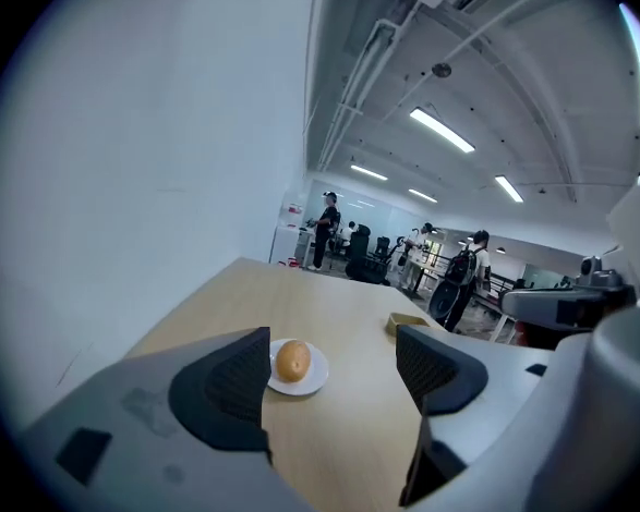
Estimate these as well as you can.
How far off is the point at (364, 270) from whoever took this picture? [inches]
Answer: 97.2 in.
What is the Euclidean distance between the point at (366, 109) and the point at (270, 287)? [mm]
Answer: 3839 mm.
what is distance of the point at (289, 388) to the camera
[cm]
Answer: 25.5 cm.
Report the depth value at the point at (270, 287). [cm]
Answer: 65.9 cm.
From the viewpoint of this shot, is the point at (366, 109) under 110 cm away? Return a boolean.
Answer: False
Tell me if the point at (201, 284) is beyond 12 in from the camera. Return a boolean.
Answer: True
